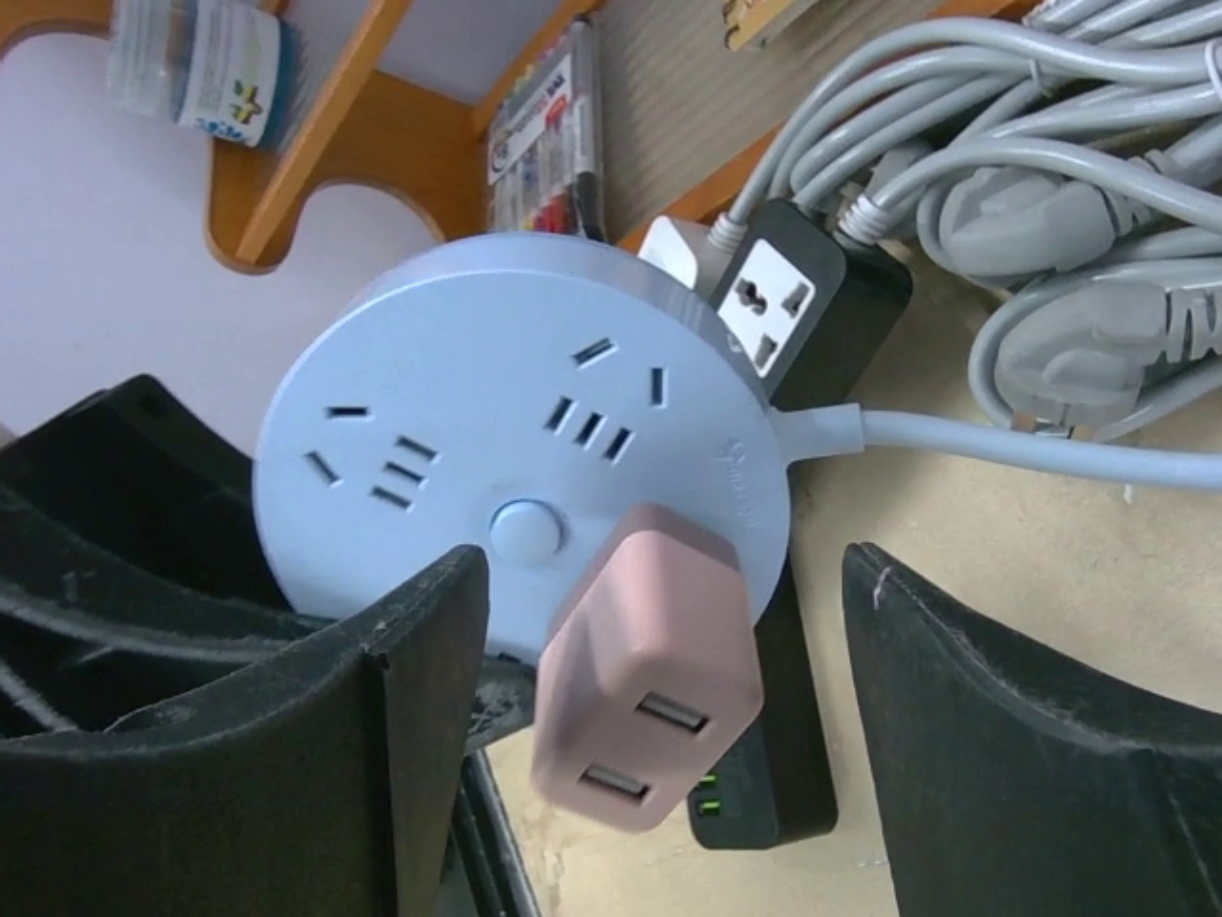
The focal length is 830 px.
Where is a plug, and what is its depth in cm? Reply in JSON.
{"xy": [650, 667], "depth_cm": 12.8}
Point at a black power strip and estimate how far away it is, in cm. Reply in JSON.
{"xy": [762, 803], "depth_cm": 28.9}
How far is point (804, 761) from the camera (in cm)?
29.9
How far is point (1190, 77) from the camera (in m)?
0.193
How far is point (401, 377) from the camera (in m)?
0.152
